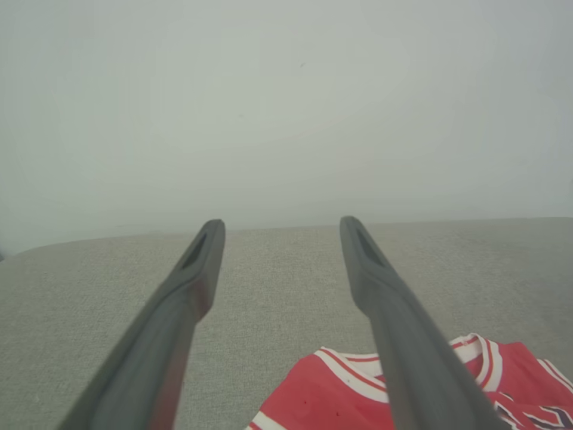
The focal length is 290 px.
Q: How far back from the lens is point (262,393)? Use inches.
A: Estimated at 9.5 inches.
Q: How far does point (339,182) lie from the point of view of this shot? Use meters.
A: It's roughly 0.630 meters from the lens.
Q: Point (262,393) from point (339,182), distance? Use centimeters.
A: Straight line: 46.4 centimeters.
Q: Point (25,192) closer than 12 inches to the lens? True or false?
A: False
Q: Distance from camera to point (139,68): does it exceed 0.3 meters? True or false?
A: True
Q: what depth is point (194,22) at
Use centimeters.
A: Maybe 47.2 centimeters.
